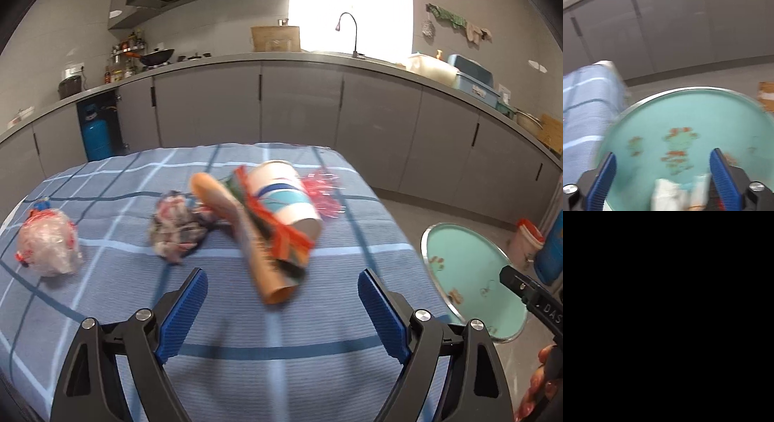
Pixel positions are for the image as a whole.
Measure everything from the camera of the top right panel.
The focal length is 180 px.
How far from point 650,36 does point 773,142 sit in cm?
107.0

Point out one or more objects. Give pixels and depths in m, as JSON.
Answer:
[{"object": "turquoise round basin", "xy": [751, 120], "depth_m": 0.225}]

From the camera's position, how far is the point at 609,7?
974 mm

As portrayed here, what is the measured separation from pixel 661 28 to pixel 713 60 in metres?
0.417

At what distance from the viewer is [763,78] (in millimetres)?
1079

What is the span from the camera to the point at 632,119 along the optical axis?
262mm

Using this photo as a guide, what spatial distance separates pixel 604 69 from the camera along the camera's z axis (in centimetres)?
46.6

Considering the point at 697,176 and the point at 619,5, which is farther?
the point at 619,5

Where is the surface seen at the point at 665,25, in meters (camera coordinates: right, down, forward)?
(-0.019, -0.500, 1.056)

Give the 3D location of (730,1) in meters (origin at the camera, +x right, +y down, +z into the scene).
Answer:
(0.389, -0.641, 0.930)

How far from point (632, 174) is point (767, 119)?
212 millimetres

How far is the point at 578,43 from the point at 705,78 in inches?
37.13

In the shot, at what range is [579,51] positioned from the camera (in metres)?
1.157

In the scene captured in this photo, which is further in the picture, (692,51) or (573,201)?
(692,51)

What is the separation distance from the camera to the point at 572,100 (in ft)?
1.101

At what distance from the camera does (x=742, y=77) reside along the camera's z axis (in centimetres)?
114.2

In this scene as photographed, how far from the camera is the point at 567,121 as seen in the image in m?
0.278

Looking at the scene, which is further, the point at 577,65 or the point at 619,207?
the point at 577,65
